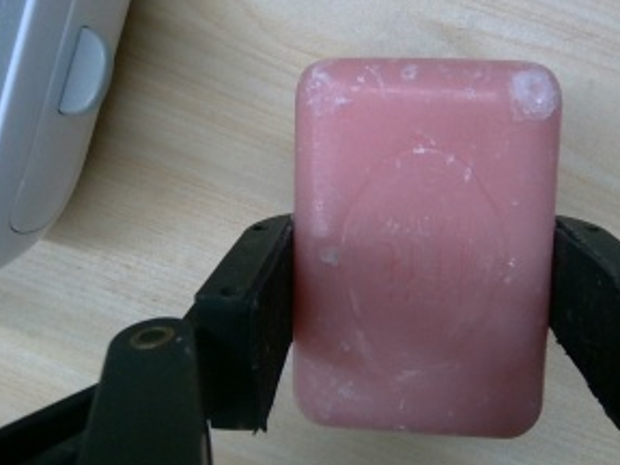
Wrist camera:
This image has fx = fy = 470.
Q1. If the robot turns its camera a little to the left, does the pink soap move toward the middle of the view?
A1. no

Q2. If you were aiming the camera, would you swing it right or left to put the pink soap dead centre?
A2. right

